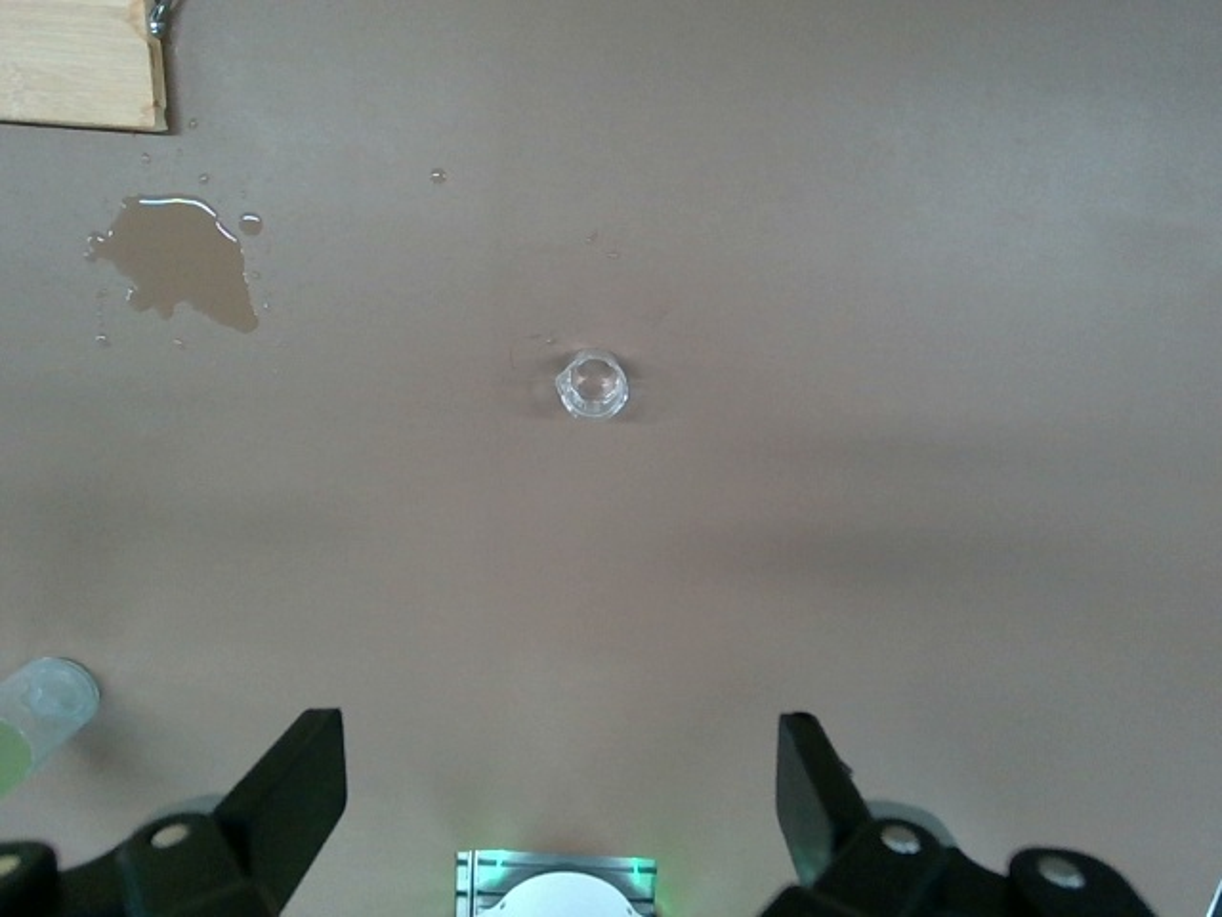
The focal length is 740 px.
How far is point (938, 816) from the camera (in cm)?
71.8
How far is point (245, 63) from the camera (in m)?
0.524
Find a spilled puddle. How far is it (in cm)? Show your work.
Pixel: (172, 247)
Edge pixels: (89, 241), (244, 269)
Apparent size = √((244 - 89)² + (269 - 241)²) = 158 px
True size ≈ 11.6 cm
Distance from the camera = focal length × true size / apparent size = 740 × 11.6 / 158 = 54.3 cm
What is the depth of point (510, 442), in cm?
60.6
